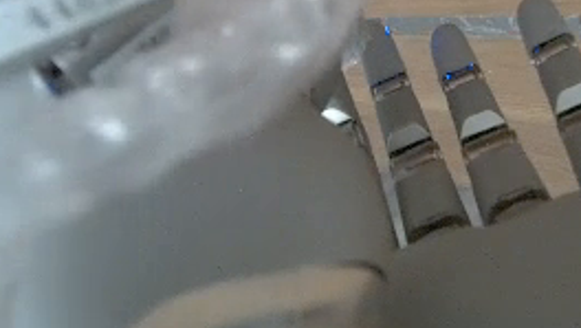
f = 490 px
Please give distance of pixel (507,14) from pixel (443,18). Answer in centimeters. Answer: Roughly 3.4 cm.
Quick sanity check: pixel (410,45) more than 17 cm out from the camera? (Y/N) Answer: Y
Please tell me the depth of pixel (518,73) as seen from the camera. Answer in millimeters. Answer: Approximately 255 mm.
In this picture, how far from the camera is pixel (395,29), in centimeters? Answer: Approximately 26.7 cm.
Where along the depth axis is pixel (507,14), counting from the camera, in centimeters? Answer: Close to 21.5 cm.
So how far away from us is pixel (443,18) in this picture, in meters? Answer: 0.239 m.
